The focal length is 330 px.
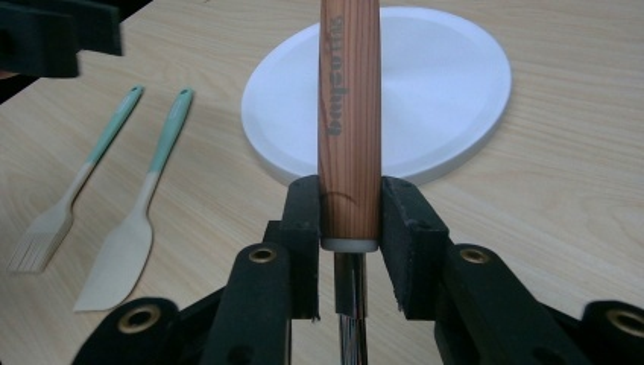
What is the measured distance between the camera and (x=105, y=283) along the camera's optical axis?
0.22 meters

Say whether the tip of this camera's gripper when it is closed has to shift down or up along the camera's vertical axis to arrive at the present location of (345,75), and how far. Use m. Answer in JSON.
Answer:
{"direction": "up", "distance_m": 0.035}

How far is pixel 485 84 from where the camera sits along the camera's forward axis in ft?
0.76

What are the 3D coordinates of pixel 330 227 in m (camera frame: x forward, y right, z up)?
(0.086, 0.002, -0.012)

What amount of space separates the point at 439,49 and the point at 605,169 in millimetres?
143

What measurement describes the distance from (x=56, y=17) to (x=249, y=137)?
0.462 ft

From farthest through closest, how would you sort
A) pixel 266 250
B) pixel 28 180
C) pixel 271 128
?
pixel 28 180
pixel 271 128
pixel 266 250

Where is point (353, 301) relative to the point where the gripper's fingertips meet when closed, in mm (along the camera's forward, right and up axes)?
(-23, 0, -26)

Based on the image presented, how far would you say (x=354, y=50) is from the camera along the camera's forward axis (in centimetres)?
8.7

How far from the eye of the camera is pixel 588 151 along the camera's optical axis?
0.20 meters

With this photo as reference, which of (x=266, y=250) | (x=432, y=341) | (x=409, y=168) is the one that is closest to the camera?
(x=266, y=250)

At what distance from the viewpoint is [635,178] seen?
0.598ft

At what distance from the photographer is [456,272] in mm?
64

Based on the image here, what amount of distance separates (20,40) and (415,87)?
8.67 inches

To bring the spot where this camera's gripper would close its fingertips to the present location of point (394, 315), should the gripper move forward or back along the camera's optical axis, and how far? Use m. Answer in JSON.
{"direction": "forward", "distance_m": 0.056}

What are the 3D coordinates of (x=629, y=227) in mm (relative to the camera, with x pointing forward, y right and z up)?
(169, 158, -23)

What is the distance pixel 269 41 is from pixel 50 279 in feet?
0.93

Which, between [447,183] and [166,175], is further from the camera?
[166,175]

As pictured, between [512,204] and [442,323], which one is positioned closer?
[442,323]

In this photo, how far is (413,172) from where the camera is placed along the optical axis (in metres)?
0.20

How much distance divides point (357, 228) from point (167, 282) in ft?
0.56

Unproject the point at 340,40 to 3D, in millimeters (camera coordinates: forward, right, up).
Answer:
(88, 5, 38)

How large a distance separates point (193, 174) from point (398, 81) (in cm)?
17.5

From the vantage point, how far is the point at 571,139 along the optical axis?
0.674 feet

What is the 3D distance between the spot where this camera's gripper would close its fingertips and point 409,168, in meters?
0.10

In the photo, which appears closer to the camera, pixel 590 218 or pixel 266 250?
pixel 266 250

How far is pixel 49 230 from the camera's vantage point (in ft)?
0.81
